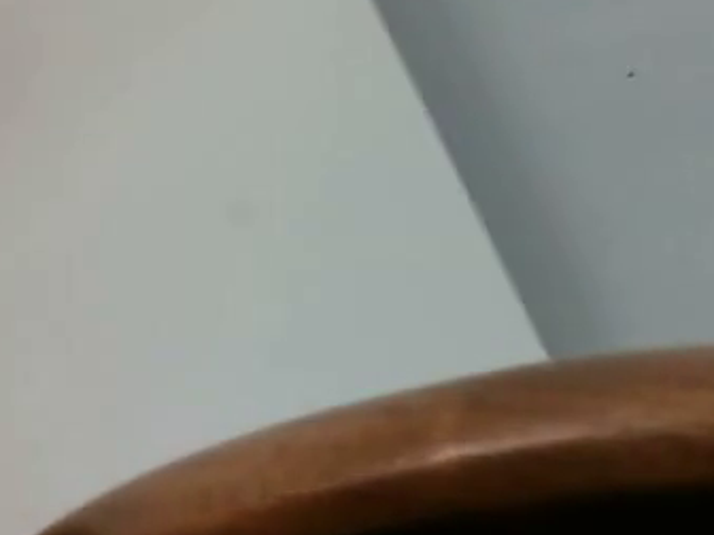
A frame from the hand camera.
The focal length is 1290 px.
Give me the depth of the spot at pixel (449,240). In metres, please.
Depth: 0.548 metres.
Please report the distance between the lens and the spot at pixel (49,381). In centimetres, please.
The depth is 40.9 centimetres.
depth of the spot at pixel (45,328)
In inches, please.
The spot at pixel (45,328) sits about 16.2 inches away.
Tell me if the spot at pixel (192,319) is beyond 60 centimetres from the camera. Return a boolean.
false
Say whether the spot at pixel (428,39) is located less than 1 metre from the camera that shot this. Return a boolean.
true
